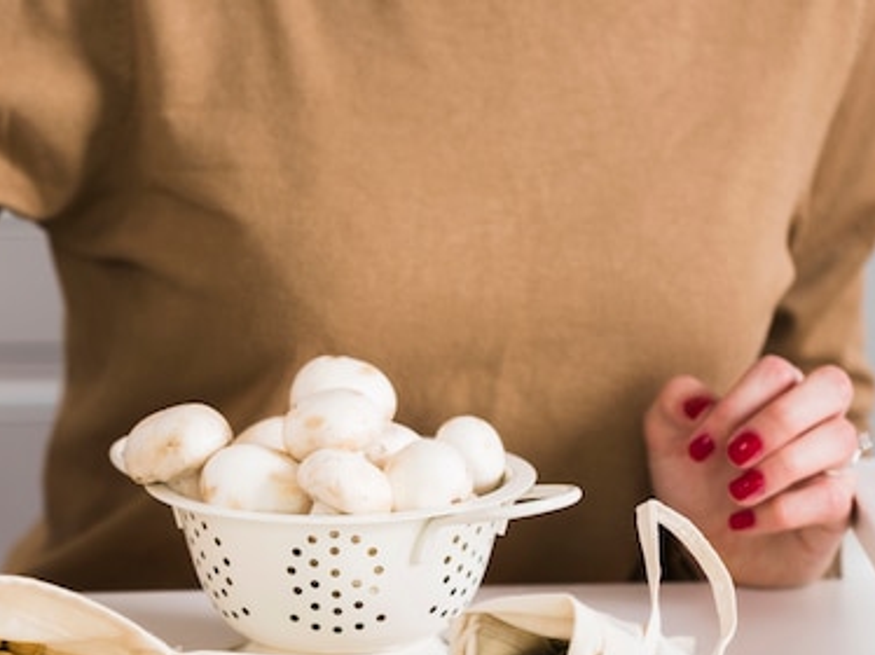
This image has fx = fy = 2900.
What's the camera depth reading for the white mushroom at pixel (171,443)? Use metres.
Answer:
That's 1.3 meters.
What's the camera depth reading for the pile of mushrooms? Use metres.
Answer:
That's 1.3 meters.
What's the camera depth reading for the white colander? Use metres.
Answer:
That's 1.3 meters.
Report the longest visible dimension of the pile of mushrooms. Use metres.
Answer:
0.2 meters or so.
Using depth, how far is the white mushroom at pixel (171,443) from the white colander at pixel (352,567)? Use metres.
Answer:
Around 0.1 meters, point to point.
